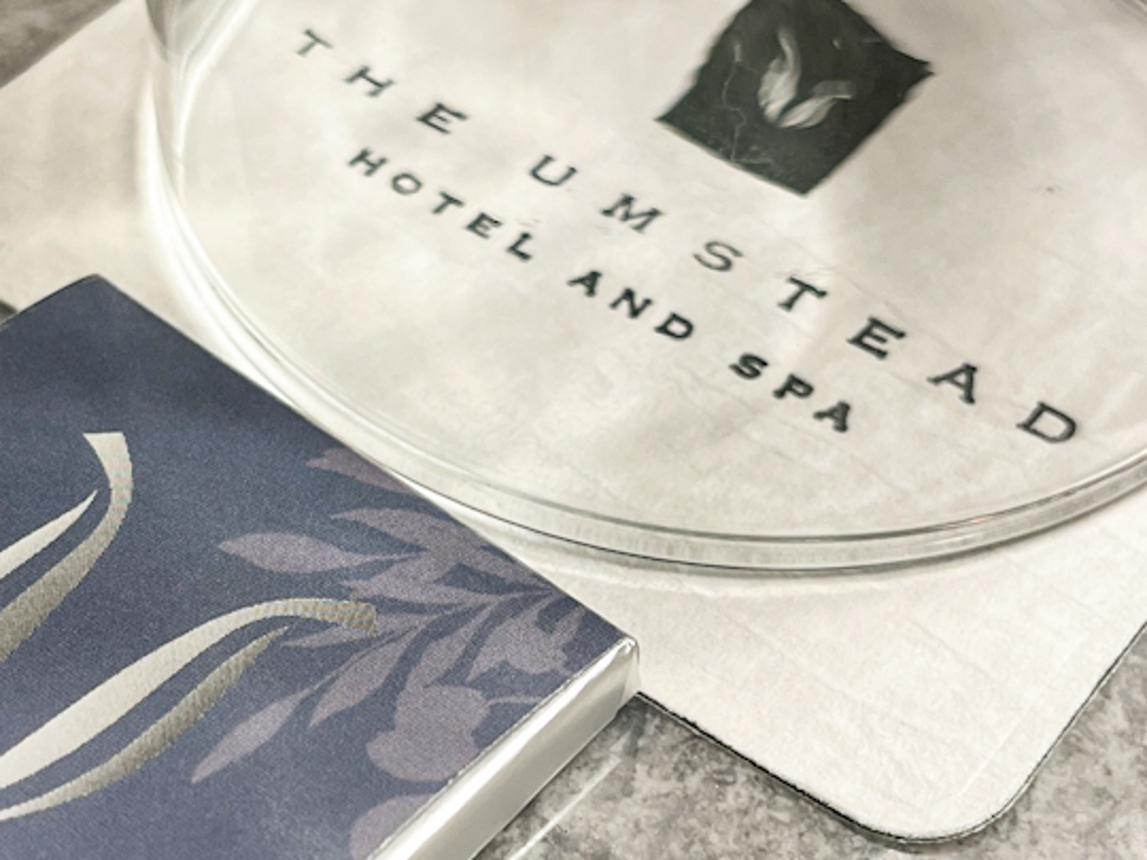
please estimate depth for the glass base near (x=729, y=213)
(in cm) 23.3 cm
When you look at this photo, can you tell me which of the two, the leaf logo emblem near (x=103, y=695) or the dark gray logo square near (x=795, y=86), is positioned farther away from the camera that took it? The dark gray logo square
Tell me the distance from the viewpoint to the silver leaf design on wrapper near (x=134, y=697). (in cm) 19.2 cm
How far off is the leaf logo emblem near (x=103, y=695) from the dark gray logo square near (x=795, y=86)? (in cm) 7.9 cm
What's the distance from my viewpoint to the white coaster near (x=867, y=642)? (in cm) 20.6 cm
